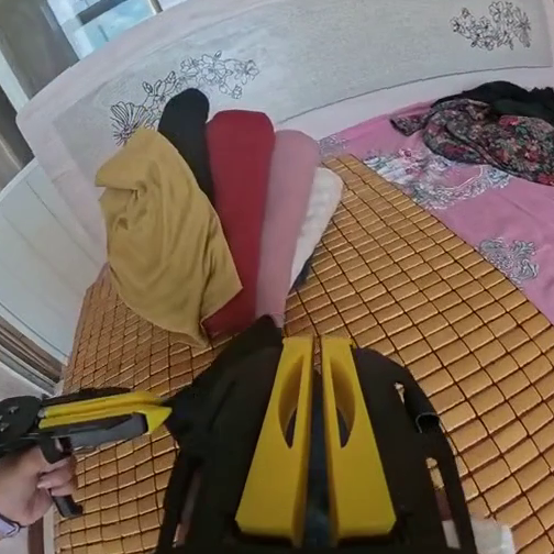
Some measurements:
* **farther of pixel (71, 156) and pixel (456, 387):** Pixel (71, 156).
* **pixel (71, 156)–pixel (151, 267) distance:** 26 inches.
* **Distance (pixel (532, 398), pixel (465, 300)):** 7 inches.
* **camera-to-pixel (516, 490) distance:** 8 inches.
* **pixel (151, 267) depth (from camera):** 18 inches.
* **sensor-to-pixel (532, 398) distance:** 10 inches.
